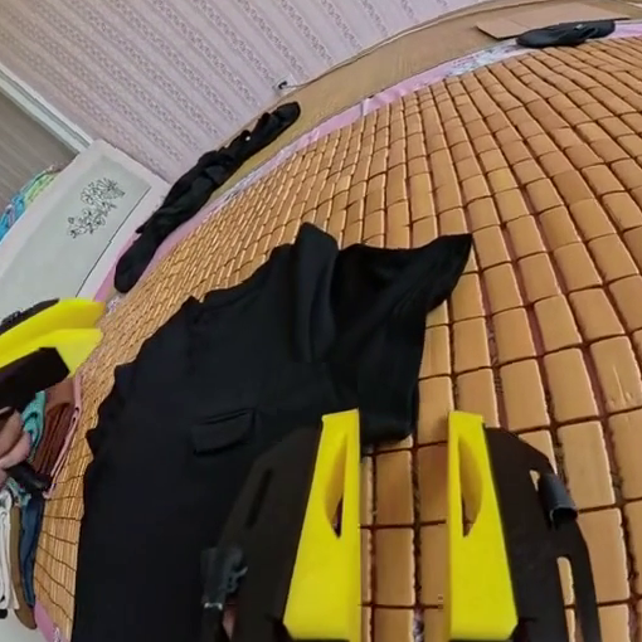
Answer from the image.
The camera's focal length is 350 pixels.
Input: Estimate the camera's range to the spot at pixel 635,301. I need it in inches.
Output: 5.5 inches
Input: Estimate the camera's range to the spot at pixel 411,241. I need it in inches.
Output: 11.3 inches
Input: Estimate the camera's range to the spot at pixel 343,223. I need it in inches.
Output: 14.7 inches
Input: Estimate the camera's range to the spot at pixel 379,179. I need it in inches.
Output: 15.2 inches
